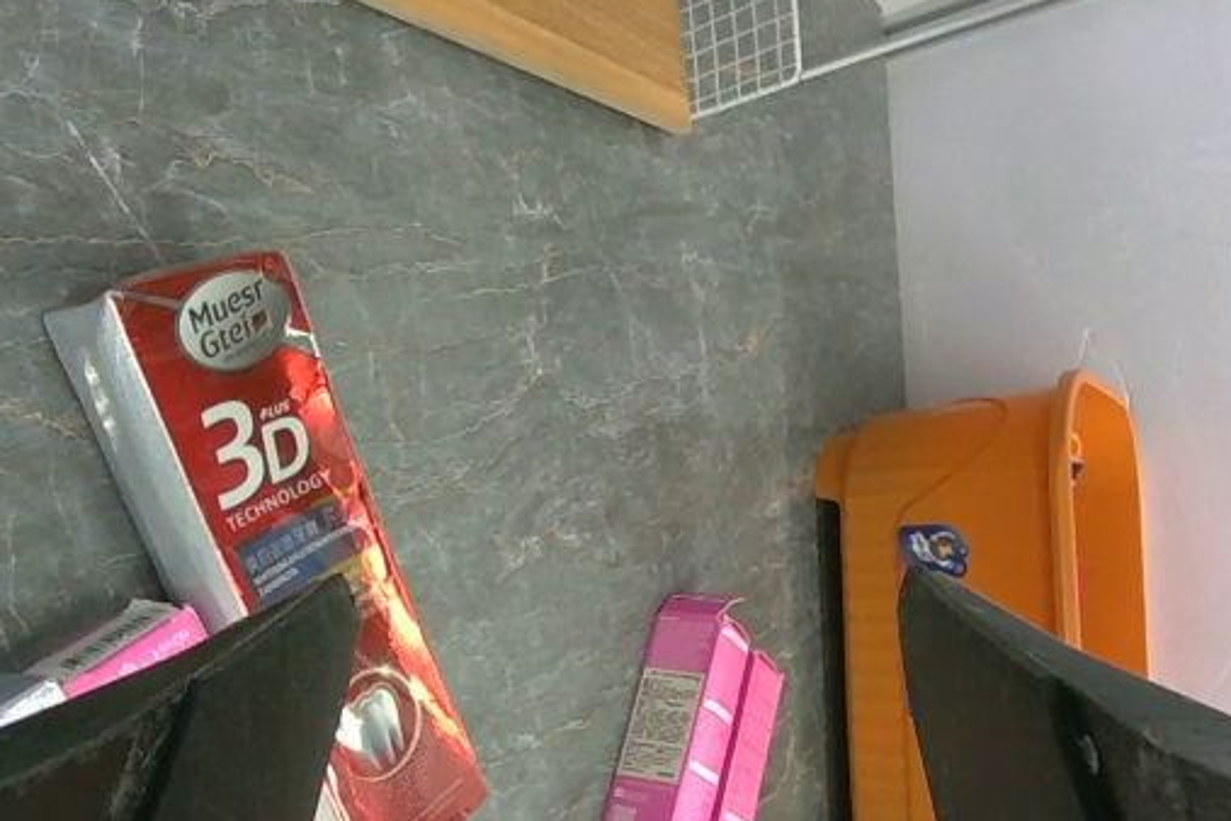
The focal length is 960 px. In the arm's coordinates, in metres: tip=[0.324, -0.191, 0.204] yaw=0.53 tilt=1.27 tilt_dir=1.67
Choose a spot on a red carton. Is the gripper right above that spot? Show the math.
Red carton: pixel (278, 523)
Going straight down, the gripper lands at: (68, 621)
Error right in the picture ≈ 0.039 m
Error up in the picture ≈ 0.028 m
Picture right, in the arm's axes = (cos(yaw), sin(yaw)) = (cos(0.53), sin(0.53)) = (0.863, 0.506)
Picture up, in the arm's axes = (-sin(yaw), cos(yaw)) = (-0.506, 0.863)
Move = error right * picture right + error up * picture up = 0.039 * (0.863, 0.506) + 0.028 * (-0.506, 0.863) = (0.019, 0.044) m
Goal = tip + move = (0.324, -0.191) + (0.019, 0.044) = (0.343, -0.147) m
Length of the move = sqrt(0.019^2 + 0.044^2) = 0.048 m
Lined up (within 0.02 m)? 0.048 >= 0.02, so no
